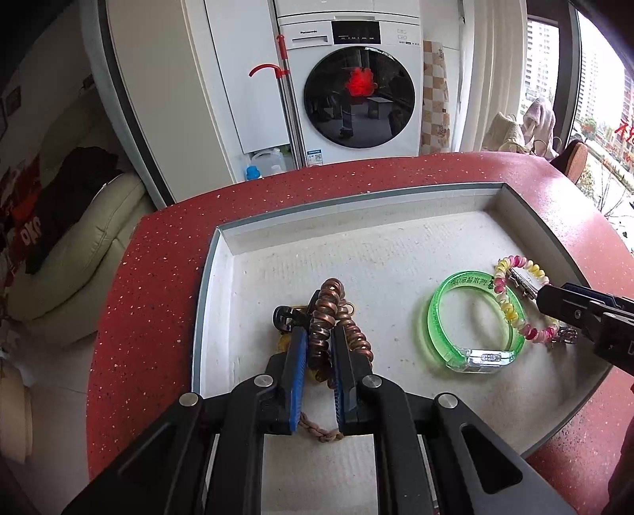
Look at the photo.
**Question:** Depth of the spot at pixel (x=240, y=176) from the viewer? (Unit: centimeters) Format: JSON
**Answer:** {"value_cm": 88.4}

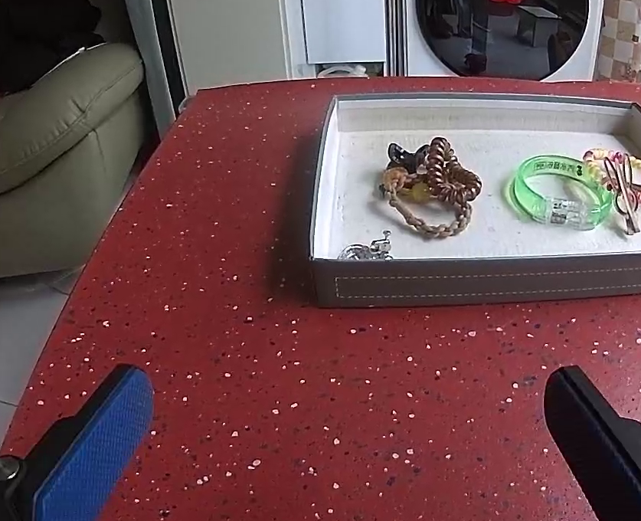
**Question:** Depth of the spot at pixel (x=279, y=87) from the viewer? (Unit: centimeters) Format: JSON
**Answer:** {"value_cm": 51.4}

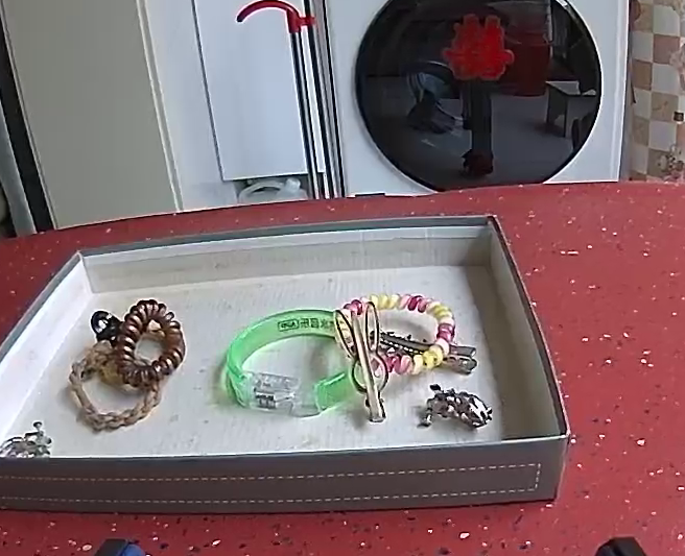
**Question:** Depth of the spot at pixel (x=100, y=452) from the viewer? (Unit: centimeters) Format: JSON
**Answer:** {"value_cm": 29.6}

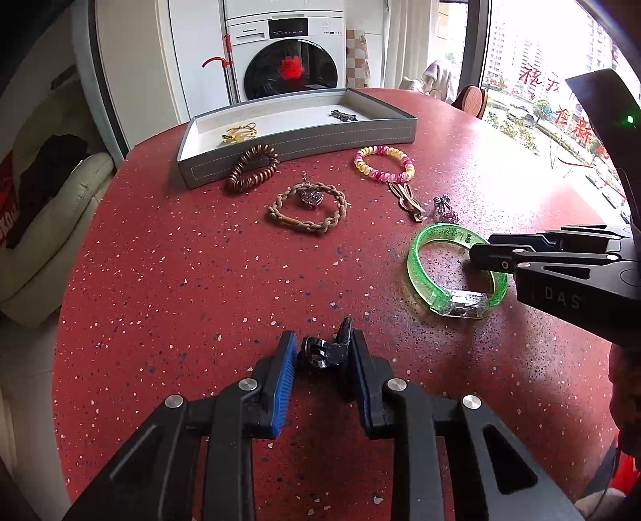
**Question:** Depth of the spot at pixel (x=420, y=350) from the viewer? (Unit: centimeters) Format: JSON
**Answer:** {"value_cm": 12.6}

